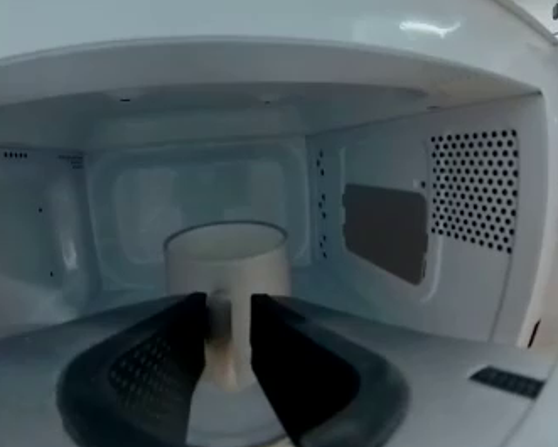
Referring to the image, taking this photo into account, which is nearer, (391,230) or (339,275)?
(391,230)

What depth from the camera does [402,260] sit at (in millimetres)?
211

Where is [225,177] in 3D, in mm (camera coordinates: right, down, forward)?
(-69, -58, 317)

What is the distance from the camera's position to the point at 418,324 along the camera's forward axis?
19.7 centimetres

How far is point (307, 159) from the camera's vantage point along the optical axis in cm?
33.9

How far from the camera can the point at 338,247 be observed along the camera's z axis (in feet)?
0.997

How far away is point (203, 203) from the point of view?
0.315m

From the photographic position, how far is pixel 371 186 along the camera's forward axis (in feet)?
0.767

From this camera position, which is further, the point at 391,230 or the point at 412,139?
the point at 391,230

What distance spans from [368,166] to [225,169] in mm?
174

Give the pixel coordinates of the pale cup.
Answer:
(226,260)

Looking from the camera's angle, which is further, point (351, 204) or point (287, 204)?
point (287, 204)

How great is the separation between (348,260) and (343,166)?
0.338 feet

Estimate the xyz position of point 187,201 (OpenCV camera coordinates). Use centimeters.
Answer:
(-11.5, -2.6, 30.9)

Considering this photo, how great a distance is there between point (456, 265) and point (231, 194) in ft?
0.822

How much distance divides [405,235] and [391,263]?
0.032 metres

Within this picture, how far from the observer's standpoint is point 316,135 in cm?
31.1

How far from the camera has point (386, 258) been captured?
0.228 m
